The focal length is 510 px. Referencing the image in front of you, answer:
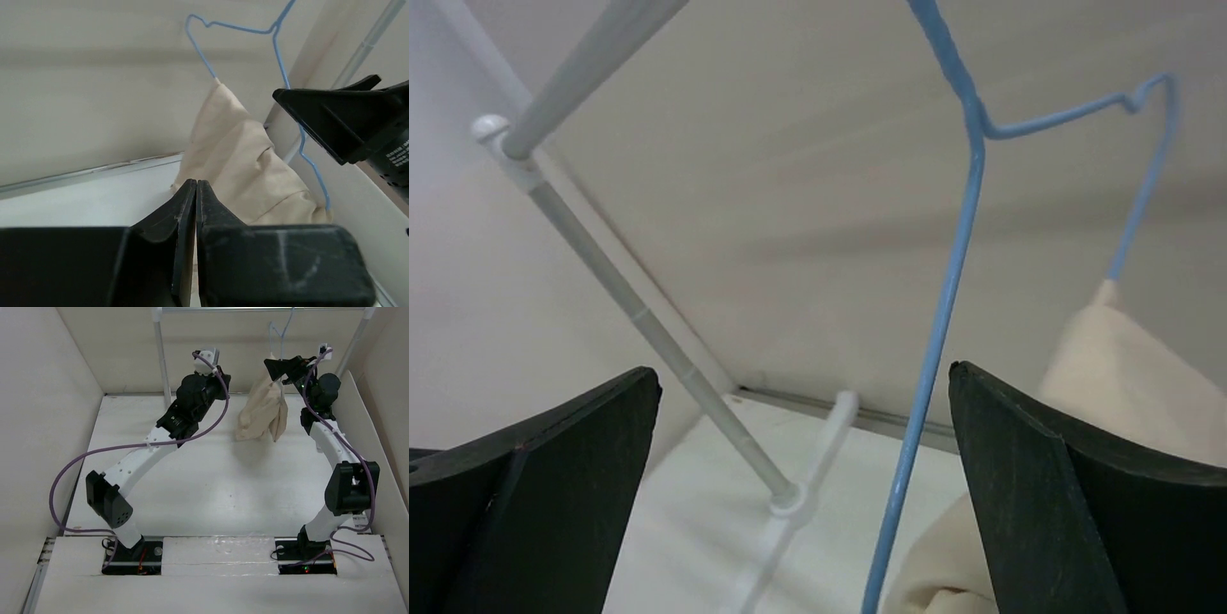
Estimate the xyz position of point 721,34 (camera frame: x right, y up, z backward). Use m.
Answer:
(-0.090, 0.252, -0.456)

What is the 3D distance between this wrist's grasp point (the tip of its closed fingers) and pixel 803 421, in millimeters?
666

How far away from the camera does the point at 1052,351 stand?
0.466 meters

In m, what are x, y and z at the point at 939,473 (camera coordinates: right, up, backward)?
(0.139, -0.192, -0.592)

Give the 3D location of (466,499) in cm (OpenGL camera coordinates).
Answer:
(-4.9, -2.6, -7.0)

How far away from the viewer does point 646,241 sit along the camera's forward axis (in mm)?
827

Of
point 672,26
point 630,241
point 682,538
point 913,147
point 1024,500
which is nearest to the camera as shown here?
point 1024,500

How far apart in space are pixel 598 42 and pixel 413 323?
2.206 ft

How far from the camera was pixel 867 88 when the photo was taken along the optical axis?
1.332ft

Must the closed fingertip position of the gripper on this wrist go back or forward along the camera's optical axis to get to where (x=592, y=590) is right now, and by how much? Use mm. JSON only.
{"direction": "back", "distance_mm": 43}

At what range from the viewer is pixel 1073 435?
0.089 metres

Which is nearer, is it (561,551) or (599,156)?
(561,551)

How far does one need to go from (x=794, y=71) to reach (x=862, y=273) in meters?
0.219

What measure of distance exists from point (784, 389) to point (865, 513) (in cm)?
32.4

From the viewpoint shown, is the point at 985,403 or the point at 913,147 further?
the point at 913,147

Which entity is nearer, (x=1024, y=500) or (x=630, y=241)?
(x=1024, y=500)

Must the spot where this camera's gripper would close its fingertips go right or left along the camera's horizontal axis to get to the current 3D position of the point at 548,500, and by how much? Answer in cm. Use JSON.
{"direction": "left", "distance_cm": 4.4}

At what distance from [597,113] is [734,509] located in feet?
1.872

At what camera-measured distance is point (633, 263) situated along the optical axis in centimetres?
89.0

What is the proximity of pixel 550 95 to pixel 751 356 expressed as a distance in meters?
0.618

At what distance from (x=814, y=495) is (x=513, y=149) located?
506mm

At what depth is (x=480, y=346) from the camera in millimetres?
751

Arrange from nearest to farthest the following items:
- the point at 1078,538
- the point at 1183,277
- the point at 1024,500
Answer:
the point at 1078,538
the point at 1024,500
the point at 1183,277

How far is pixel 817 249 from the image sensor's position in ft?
1.897

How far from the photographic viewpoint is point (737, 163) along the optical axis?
1.849 ft

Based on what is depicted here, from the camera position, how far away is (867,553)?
0.554 m

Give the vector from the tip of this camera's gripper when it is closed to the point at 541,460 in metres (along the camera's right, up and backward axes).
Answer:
(-0.044, -0.007, 0.062)
